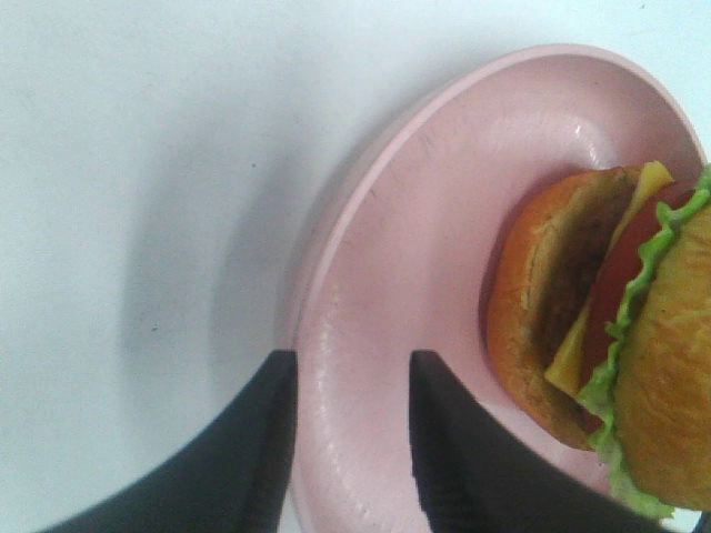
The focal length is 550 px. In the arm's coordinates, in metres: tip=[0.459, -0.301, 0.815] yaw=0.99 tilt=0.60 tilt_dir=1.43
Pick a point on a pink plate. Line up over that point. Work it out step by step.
Pink plate: pixel (422, 255)
Spot straight below the gripper: (258, 331)
Offset right in the image: about 0.056 m
Offset up in the image: about 0.021 m
Image right, in the arm's axes = (cos(yaw), sin(yaw)) = (cos(0.99), sin(0.99)) = (0.549, 0.836)
Image up, in the arm's axes = (-sin(yaw), cos(yaw)) = (-0.836, 0.549)
Move = offset right * image right + offset up * image up = 0.056 * (0.549, 0.836) + 0.021 * (-0.836, 0.549) = (0.013, 0.058) m
New position = tip + move = (0.459, -0.301) + (0.013, 0.058) = (0.472, -0.243) m
Distance to move = sqrt(0.013^2 + 0.058^2) = 0.059 m
Lined up before the move (within 0.02 m)? 0.059 >= 0.02, so no
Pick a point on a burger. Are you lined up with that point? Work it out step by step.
Burger: pixel (616, 356)
Spot straight below the gripper: (258, 331)
Offset right in the image: about 0.076 m
Offset up in the image: about -0.001 m
Image right, in the arm's axes = (cos(yaw), sin(yaw)) = (cos(0.99), sin(0.99)) = (0.549, 0.836)
Image up, in the arm's axes = (-sin(yaw), cos(yaw)) = (-0.836, 0.549)
Move = offset right * image right + offset up * image up = 0.076 * (0.549, 0.836) + (-0.001) * (-0.836, 0.549) = (0.043, 0.063) m
New position = tip + move = (0.459, -0.301) + (0.043, 0.063) = (0.502, -0.238) m
Distance to move = sqrt(0.043^2 + 0.063^2) = 0.076 m
Lined up (within 0.02 m)? 0.076 >= 0.02, so no
